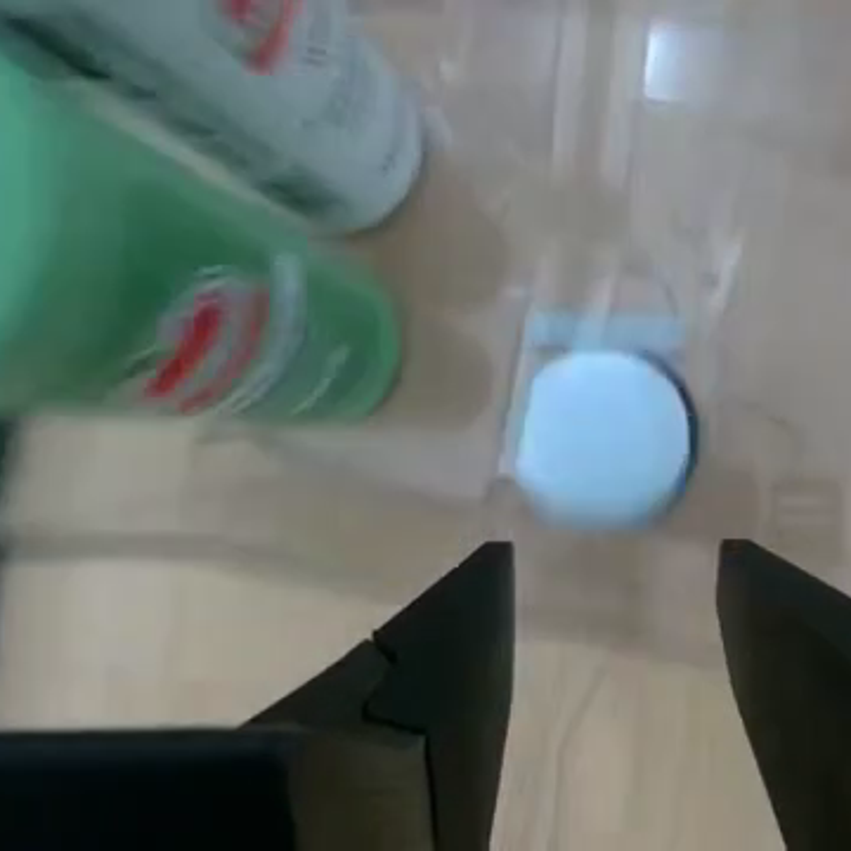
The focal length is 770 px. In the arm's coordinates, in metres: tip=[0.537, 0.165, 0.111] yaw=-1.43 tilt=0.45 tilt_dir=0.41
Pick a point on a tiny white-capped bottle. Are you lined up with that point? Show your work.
Tiny white-capped bottle: pixel (603, 443)
Spot straight below the gripper: (627, 536)
Gap right in the image ≈ -0.001 m
Gap up in the image ≈ 0.017 m
Image right, in the arm's axes = (cos(yaw), sin(yaw)) = (cos(-1.43), sin(-1.43)) = (0.140, -0.990)
Image up, in the arm's axes = (-sin(yaw), cos(yaw)) = (0.990, 0.140)
Move = gap right * image right + gap up * image up = -0.001 * (0.140, -0.990) + 0.017 * (0.990, 0.140) = (0.017, 0.003) m
Target = tip + move = (0.537, 0.165) + (0.017, 0.003) = (0.554, 0.168) m
Distance to move = sqrt(0.017^2 + 0.003^2) = 0.017 m
Lined up (within 0.02 m)? 0.017 < 0.02, so yes
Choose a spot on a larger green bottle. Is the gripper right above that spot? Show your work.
Larger green bottle: pixel (88, 310)
Spot straight below the gripper: (627, 536)
Gap right in the image ≈ -0.062 m
Gap up in the image ≈ 0.033 m
Image right, in the arm's axes = (cos(yaw), sin(yaw)) = (cos(-1.43), sin(-1.43)) = (0.140, -0.990)
Image up, in the arm's axes = (-sin(yaw), cos(yaw)) = (0.990, 0.140)
Move = gap right * image right + gap up * image up = -0.062 * (0.140, -0.990) + 0.033 * (0.990, 0.140) = (0.024, 0.066) m
Target = tip + move = (0.537, 0.165) + (0.024, 0.066) = (0.561, 0.231) m
Distance to move = sqrt(0.024^2 + 0.066^2) = 0.070 m
Lined up (within 0.02 m)? 0.070 >= 0.02, so no
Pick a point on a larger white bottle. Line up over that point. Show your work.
Larger white bottle: pixel (287, 107)
Spot straight below the gripper: (627, 536)
Gap right in the image ≈ -0.062 m
Gap up in the image ≈ 0.085 m
Image right, in the arm's axes = (cos(yaw), sin(yaw)) = (cos(-1.43), sin(-1.43)) = (0.140, -0.990)
Image up, in the arm's axes = (-sin(yaw), cos(yaw)) = (0.990, 0.140)
Move = gap right * image right + gap up * image up = -0.062 * (0.140, -0.990) + 0.085 * (0.990, 0.140) = (0.075, 0.073) m
Target = tip + move = (0.537, 0.165) + (0.075, 0.073) = (0.612, 0.238) m
Distance to move = sqrt(0.075^2 + 0.073^2) = 0.105 m
Lined up before the move (within 0.02 m)? 0.105 >= 0.02, so no
